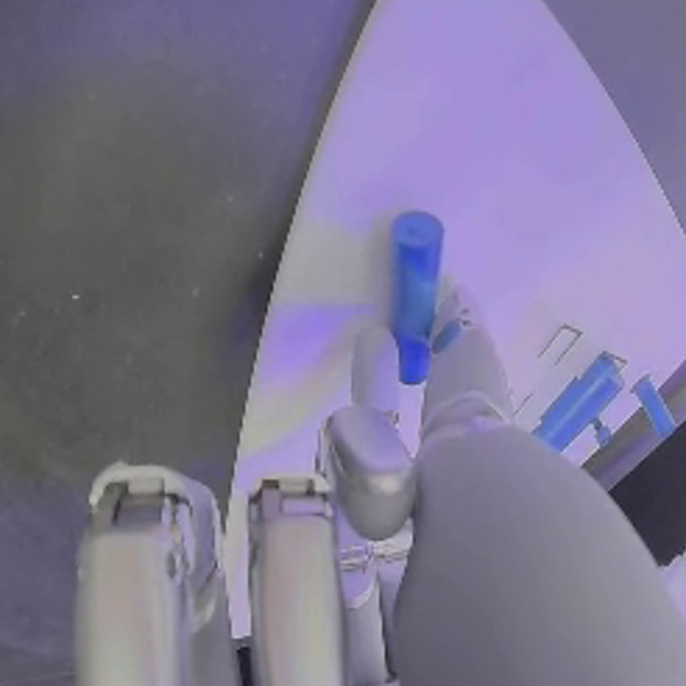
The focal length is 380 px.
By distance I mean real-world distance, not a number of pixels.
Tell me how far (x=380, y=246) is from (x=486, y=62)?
50mm

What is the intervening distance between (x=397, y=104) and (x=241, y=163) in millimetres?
38

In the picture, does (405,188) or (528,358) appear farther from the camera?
(528,358)

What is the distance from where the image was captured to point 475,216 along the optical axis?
114 millimetres

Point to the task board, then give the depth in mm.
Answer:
(547, 149), 103 mm

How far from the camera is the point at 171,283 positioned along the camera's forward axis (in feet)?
0.33

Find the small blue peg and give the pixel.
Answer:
[414,283]

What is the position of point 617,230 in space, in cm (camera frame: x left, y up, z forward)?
(-11.3, 4.6, 13.3)

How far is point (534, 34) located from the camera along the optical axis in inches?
3.18

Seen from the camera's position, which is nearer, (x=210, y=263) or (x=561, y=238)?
(x=210, y=263)

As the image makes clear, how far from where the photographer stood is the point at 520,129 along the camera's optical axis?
3.85 inches

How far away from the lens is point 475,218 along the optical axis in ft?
0.38

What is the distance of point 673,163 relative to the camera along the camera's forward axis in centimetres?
11.7

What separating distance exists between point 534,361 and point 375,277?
3.41 inches

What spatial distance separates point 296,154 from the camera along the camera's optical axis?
0.305ft

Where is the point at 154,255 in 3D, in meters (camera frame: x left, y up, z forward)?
(0.049, 0.019, 0.095)

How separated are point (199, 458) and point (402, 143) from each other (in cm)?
11.6

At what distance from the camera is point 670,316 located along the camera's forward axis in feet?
0.65

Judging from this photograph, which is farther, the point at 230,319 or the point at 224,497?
the point at 224,497
